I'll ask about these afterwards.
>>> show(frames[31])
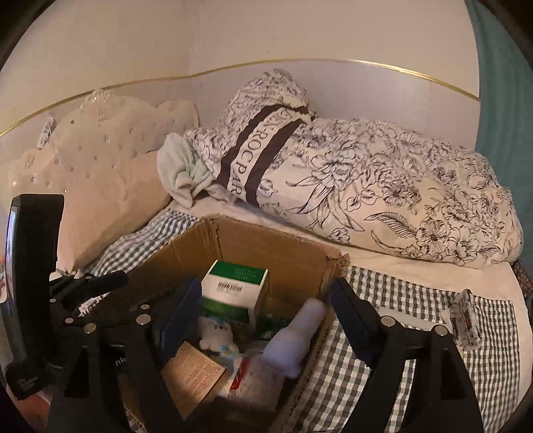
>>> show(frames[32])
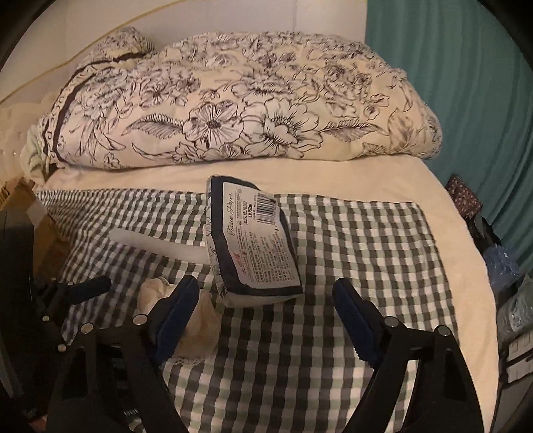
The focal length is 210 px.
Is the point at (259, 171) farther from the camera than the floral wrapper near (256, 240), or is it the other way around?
The point at (259, 171).
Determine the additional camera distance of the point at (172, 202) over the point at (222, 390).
15.6 cm.
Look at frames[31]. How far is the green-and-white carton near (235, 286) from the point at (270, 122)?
44.0 cm.
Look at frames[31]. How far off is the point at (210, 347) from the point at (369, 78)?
126.3 cm.
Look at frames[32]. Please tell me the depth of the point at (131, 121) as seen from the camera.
29.1 cm.
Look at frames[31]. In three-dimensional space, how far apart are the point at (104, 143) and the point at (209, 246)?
117.2 cm.
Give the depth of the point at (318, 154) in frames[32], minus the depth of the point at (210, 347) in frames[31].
10.0 cm.
